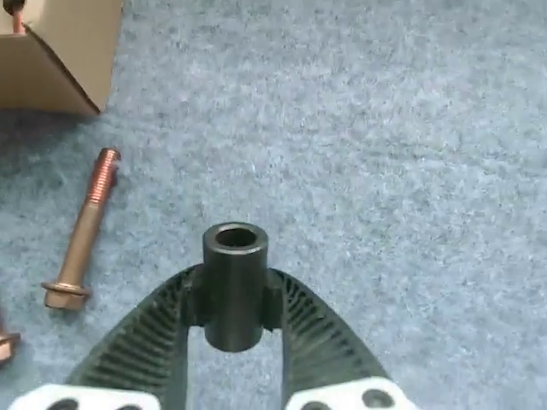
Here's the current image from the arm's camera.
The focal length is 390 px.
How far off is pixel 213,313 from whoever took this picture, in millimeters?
112 mm.

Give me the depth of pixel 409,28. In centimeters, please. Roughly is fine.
Depth: 22 cm.

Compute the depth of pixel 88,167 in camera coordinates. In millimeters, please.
Roughly 187 mm from the viewpoint.

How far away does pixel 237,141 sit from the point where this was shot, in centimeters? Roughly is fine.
Looks like 20 cm.

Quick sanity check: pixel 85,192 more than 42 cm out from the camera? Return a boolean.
False

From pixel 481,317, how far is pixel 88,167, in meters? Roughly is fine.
approx 0.20 m

